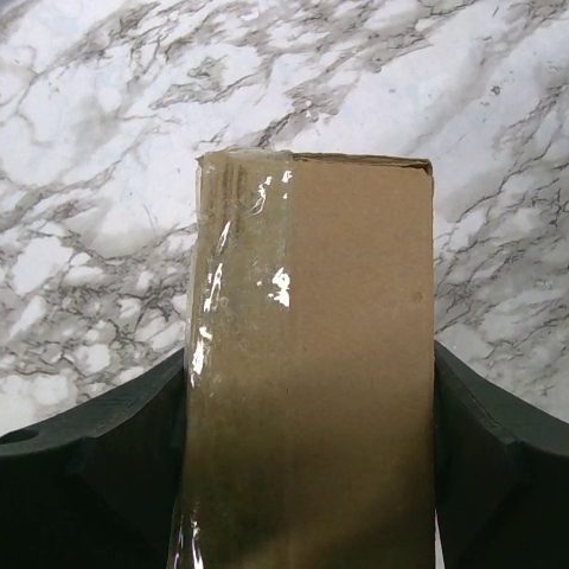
The camera sees the cardboard box at [307, 467] at a depth of 10.8 centimetres.
